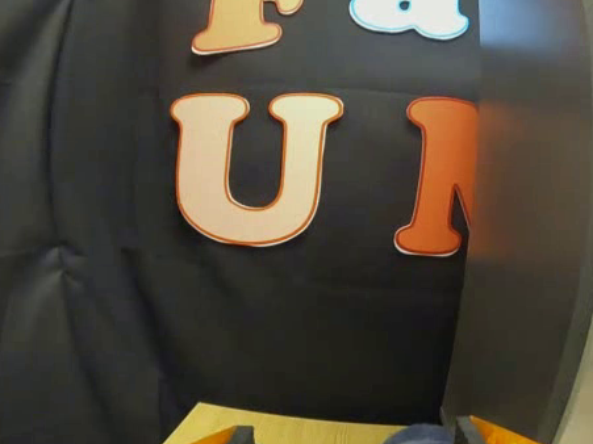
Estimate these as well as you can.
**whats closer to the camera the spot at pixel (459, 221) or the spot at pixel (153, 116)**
spot at pixel (459, 221)

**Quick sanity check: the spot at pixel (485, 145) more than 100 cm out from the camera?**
Nope

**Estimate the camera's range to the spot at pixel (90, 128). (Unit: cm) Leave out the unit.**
79.5

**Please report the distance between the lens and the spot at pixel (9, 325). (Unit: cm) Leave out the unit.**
65.6

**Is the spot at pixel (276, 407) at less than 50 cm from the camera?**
Nope

